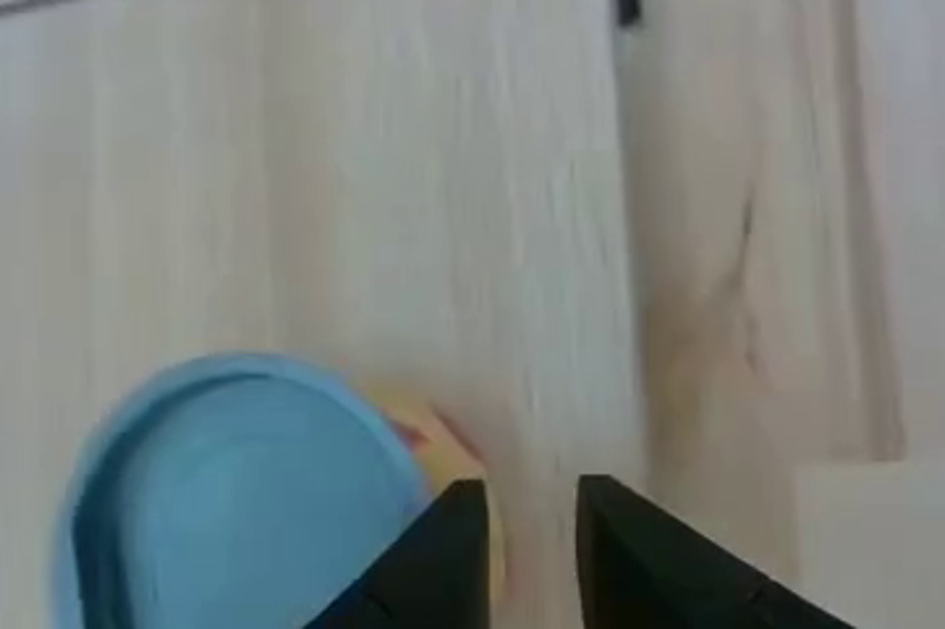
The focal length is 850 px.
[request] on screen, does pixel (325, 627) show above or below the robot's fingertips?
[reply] In the camera image, pixel (325, 627) is below the robot's fingertips.
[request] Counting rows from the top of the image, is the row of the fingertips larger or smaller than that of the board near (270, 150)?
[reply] The row number is larger for the fingertips.
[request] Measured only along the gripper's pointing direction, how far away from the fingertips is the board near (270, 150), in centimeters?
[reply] That'd be 6.6 cm.
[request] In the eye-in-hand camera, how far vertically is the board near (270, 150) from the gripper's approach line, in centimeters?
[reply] Estimate: 4.0 cm up.
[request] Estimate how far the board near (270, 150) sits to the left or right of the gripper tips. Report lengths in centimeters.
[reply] Best guess: 4.4 cm to the left.
